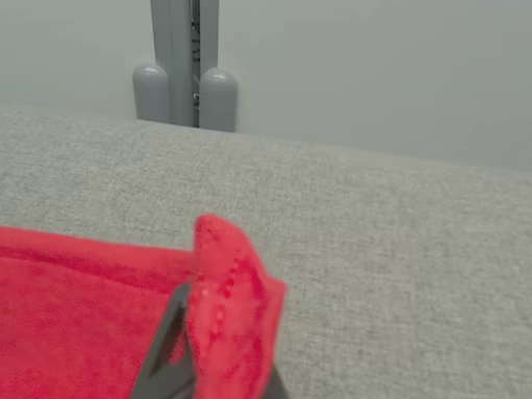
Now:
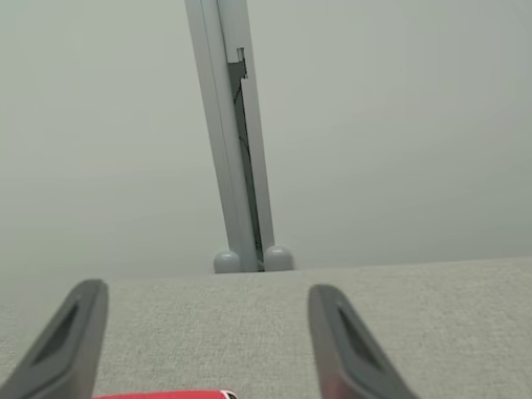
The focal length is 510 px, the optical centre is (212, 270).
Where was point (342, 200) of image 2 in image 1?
[319, 19]
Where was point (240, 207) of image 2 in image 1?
[174, 1]
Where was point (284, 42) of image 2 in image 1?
out of view
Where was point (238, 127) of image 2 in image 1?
out of view
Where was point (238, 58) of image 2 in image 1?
out of view
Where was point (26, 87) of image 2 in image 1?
out of view
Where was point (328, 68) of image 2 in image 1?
out of view
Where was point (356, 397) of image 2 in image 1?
on the gripper
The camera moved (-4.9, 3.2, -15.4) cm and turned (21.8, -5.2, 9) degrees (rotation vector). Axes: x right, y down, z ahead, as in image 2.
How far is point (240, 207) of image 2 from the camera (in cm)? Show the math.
Same point in image 1: (174, 1)
Lens distortion: small
Corrected for the turn = (174, 1) rotated by (-21.8, 5.2, -9) degrees = (200, 221)
Disparity in x = 200 - 240 = -40 px
Pixels from centre = 200 - 212 = -12 px
Depth = (focal length * move right - pixels from centre * move ahead) / disparity = (510 * (-4.9) - (-12) * (-15.4)) / (-40) = (-2499 - 184.8) / (-40) = -2683.8 / (-40) = 67.1 cm
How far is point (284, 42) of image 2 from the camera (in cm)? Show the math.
Same point in image 1: out of view, so can't triangulate
Estimated depth ~ 56.8 cm
